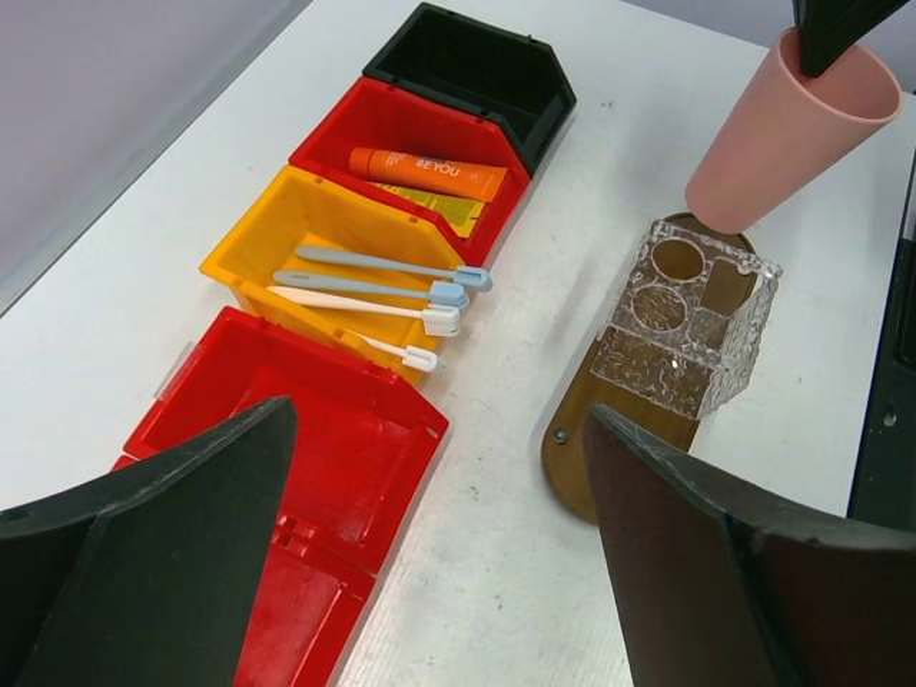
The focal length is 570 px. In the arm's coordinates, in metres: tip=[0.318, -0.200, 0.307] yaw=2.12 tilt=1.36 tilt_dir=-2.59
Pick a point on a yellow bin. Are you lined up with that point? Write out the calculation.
Yellow bin: at (304, 211)
Going straight down, the gripper lands at: (442, 556)
Offset right in the picture ≈ -0.131 m
Offset up in the picture ≈ 0.283 m
Picture right, in the arm's axes = (cos(yaw), sin(yaw)) = (cos(2.12), sin(2.12)) = (-0.522, 0.853)
Picture up, in the arm's axes = (-sin(yaw), cos(yaw)) = (-0.853, -0.522)
Move = offset right × picture right + offset up × picture up = -0.131 × (-0.522, 0.853) + 0.283 × (-0.853, -0.522) = (-0.173, -0.259) m
Target = tip + move = (0.318, -0.200) + (-0.173, -0.259) = (0.145, -0.459) m
Length of the move = √((-0.173)² + (-0.259)²) = 0.311 m
Lined up (within 0.02 m)? 0.311 ≥ 0.02, so no
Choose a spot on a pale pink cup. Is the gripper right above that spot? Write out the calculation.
Pale pink cup: at (793, 122)
Going straight down, the gripper lands at: (442, 556)
Offset right in the picture ≈ 0.214 m
Offset up in the picture ≈ 0.236 m
Picture right, in the arm's axes = (cos(yaw), sin(yaw)) = (cos(2.12), sin(2.12)) = (-0.522, 0.853)
Picture up, in the arm's axes = (-sin(yaw), cos(yaw)) = (-0.853, -0.522)
Move = offset right × picture right + offset up × picture up = 0.214 × (-0.522, 0.853) + 0.236 × (-0.853, -0.522) = (-0.313, 0.059) m
Target = tip + move = (0.318, -0.200) + (-0.313, 0.059) = (0.005, -0.141) m
Length of the move = √((-0.313)² + 0.059²) = 0.319 m
Lined up (within 0.02 m)? 0.319 ≥ 0.02, so no
